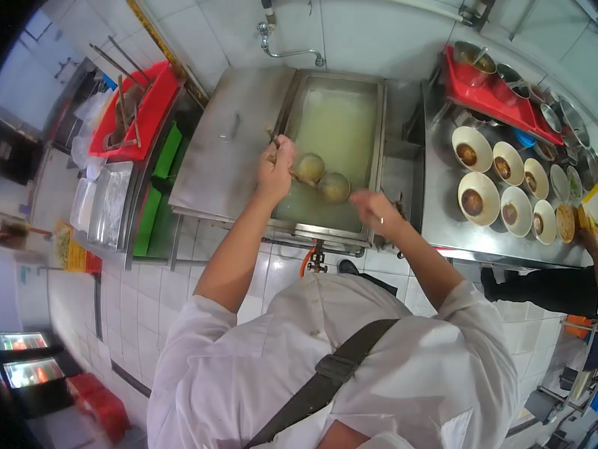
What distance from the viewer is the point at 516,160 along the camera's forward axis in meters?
0.476

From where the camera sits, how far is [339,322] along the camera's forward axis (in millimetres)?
276

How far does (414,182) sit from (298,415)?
29.80 inches

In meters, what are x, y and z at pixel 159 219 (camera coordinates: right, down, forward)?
(-0.710, -0.027, 1.017)

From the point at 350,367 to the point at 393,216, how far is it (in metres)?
0.353

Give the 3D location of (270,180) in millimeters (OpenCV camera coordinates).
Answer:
(-49, -75, 388)

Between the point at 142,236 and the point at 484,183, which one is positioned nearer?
the point at 484,183

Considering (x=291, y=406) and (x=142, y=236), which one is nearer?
(x=291, y=406)

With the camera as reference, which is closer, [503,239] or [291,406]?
[291,406]

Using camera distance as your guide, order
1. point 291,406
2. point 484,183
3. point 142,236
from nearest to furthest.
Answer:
point 291,406 → point 484,183 → point 142,236

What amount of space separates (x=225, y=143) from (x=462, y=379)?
792 millimetres

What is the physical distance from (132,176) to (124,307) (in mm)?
1531

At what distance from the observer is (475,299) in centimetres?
29.1

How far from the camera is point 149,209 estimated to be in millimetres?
966

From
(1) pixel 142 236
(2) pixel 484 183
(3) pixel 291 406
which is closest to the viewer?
(3) pixel 291 406

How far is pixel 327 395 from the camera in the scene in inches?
6.42

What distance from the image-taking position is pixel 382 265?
4.204ft

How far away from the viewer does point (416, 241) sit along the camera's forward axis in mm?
422

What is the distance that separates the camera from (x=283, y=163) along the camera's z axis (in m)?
0.387

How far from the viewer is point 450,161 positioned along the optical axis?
0.589 meters

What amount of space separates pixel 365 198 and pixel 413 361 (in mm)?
379

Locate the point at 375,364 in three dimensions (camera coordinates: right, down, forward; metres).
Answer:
(0.068, 0.130, 0.176)

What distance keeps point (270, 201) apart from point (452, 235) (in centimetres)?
51.1
